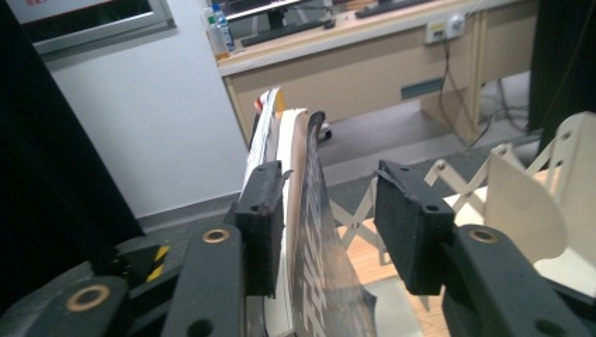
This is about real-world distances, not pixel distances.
line length the spot at x=106, y=20 to the spot at x=75, y=195 ... 72 centimeters
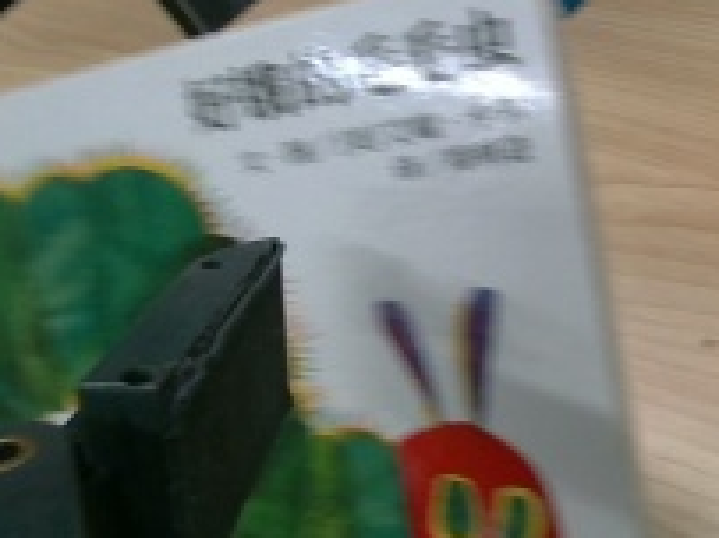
line length the spot at x=660, y=288 to the spot at x=168, y=366 ... 14 centimeters
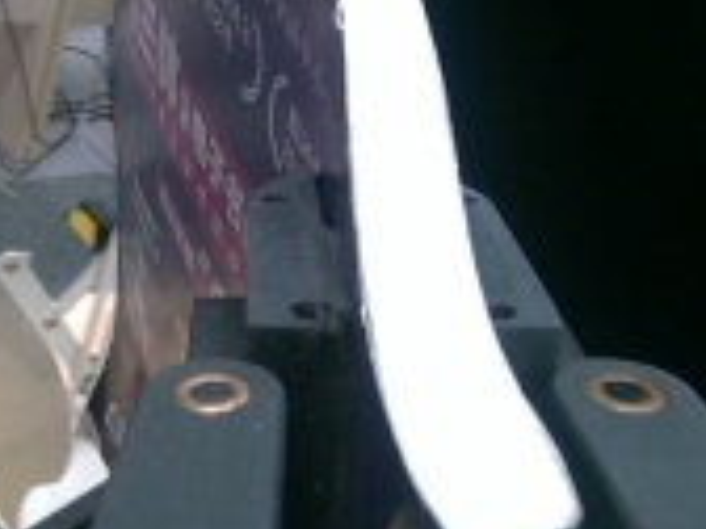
line length the spot at x=670, y=44 to the spot at x=23, y=27 ... 120 centimeters
